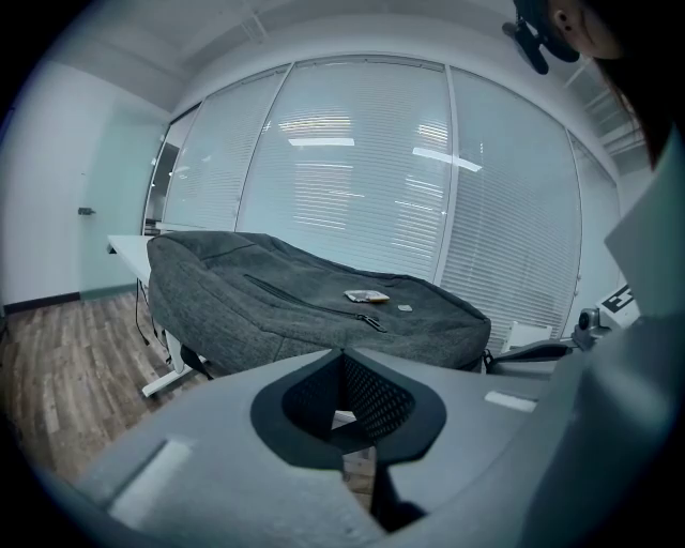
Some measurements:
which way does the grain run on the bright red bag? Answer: The bag is dark grey, not red
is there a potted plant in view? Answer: No, no potted plant visible
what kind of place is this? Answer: An indoor office-type room
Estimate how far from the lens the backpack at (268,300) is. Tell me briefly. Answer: Roughly 148 mm from the viewpoint.
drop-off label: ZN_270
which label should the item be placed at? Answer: It should go to the spot labelled ZN_270.
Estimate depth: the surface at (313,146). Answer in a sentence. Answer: The surface at (313,146) sits about 732 mm away.
